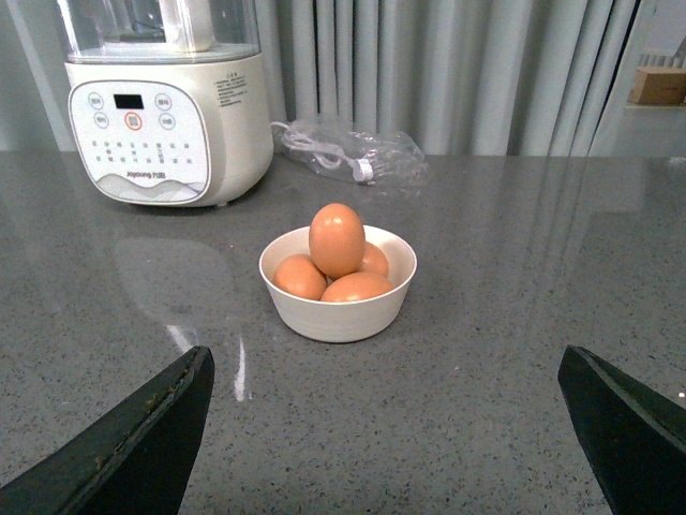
Q: Is the white bowl near (x=337, y=322) right or left of the gripper's fingertips from this viewpoint? Return JSON.
A: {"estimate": "left"}
Q: Is the top egg at a distance of at most 6 inches from the gripper's fingertips, in a straight line? Return JSON.
A: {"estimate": false}
Q: Would the gripper fingertips overshoot the white bowl near (x=337, y=322) given a forward move of 4 inches? Return JSON.
A: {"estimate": false}
